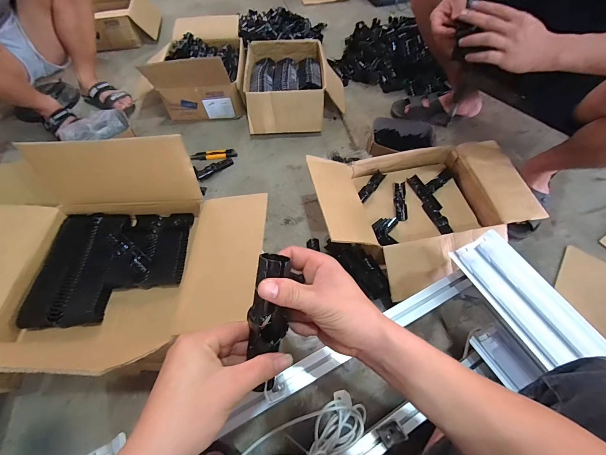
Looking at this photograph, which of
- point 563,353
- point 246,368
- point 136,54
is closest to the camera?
point 246,368

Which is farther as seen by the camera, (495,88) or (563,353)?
(495,88)

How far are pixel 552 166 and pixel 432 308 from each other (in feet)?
1.777

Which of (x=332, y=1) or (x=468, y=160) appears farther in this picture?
(x=332, y=1)

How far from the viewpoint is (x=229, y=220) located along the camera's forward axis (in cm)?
52.2

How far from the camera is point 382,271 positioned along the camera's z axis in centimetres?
71.7

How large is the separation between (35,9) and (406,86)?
1.329m

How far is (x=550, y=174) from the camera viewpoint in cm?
85.3

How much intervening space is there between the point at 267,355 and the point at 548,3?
113.1 centimetres

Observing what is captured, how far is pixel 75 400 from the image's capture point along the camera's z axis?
0.635 m

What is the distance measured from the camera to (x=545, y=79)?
2.575 feet

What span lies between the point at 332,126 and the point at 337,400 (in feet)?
2.907

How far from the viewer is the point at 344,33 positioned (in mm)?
1469

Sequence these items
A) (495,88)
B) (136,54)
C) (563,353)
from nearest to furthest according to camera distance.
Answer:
(563,353) → (495,88) → (136,54)

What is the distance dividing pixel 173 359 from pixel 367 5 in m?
1.954

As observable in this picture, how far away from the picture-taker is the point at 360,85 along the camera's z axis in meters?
1.235

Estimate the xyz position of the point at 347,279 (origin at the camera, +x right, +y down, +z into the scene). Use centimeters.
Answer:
(4.3, 5.0, 28.0)

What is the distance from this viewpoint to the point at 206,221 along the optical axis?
52.5 cm

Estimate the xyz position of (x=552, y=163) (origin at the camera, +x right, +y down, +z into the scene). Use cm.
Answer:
(66.6, -17.0, 77.2)

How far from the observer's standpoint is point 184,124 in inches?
42.86

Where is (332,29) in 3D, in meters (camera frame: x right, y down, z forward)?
(0.152, -1.028, 1.503)

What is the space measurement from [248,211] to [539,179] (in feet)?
2.809

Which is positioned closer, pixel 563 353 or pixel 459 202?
pixel 563 353
